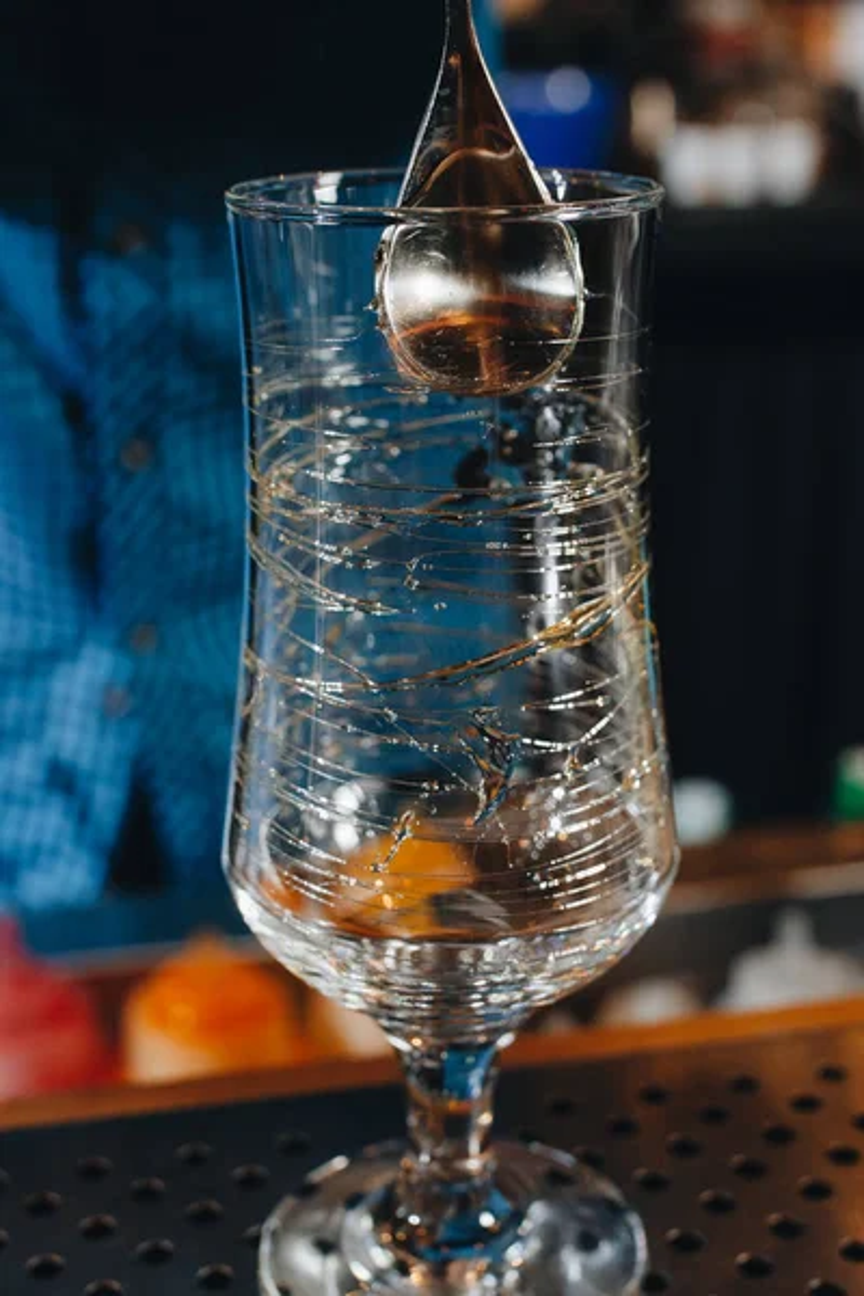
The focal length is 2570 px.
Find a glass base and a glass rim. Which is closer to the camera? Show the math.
Glass base: pixel (510, 1260), depth ≈ 46.4 cm
Glass rim: pixel (372, 214), depth ≈ 40.1 cm
Comparison: 40.1 < 46.4
Closer: glass rim
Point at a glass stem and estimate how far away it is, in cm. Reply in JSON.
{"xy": [448, 1156], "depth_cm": 47.3}
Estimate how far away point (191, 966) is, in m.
0.613
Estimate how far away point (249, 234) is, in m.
0.427
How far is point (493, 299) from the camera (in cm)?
40.6
